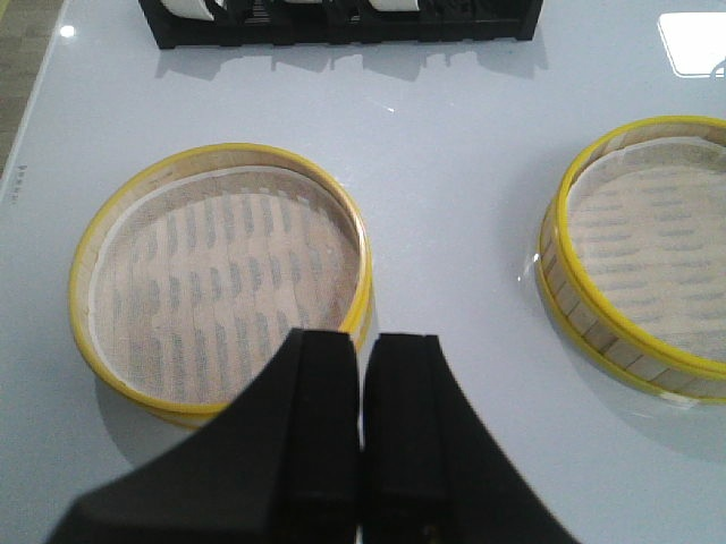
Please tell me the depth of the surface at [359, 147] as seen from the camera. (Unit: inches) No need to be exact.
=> 21 inches, roughly.
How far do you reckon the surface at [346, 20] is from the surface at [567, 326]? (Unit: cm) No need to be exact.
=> It comes to 38 centimetres.
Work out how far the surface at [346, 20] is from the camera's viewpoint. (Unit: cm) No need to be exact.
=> Depth: 58 centimetres.
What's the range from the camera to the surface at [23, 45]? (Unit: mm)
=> 1777 millimetres, roughly.
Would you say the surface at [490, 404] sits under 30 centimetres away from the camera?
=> No.
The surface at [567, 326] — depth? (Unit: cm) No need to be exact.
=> Maybe 42 centimetres.
